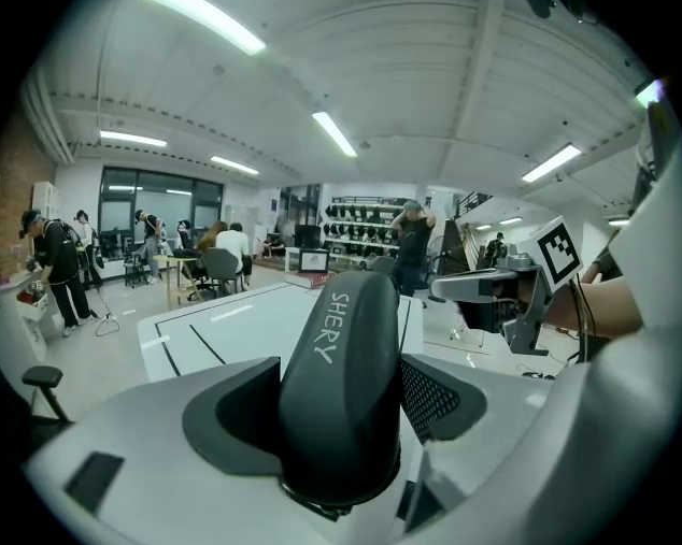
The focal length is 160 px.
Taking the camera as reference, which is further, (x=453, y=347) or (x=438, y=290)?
(x=453, y=347)

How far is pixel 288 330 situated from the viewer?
36.4cm

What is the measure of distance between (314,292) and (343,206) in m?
3.250

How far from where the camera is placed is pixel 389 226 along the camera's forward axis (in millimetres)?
3200

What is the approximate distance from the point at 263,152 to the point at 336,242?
8.930 feet

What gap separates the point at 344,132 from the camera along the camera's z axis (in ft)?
7.307

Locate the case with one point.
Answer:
(342, 363)

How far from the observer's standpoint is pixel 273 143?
2.645 meters

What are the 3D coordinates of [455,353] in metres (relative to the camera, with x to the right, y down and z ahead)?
(1.311, 0.924, 1.513)

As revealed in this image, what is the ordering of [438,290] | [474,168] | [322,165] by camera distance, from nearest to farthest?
[438,290], [474,168], [322,165]

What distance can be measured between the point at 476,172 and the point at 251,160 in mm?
4965

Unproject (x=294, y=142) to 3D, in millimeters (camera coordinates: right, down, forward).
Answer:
(-921, -2570, 2632)

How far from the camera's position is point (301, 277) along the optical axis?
68.9 centimetres

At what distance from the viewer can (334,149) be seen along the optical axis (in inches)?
112.47

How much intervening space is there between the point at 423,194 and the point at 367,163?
4.764 feet

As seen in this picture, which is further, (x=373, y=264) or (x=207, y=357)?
(x=373, y=264)

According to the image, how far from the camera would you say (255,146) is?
271.1 cm

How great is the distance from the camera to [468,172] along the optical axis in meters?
2.596
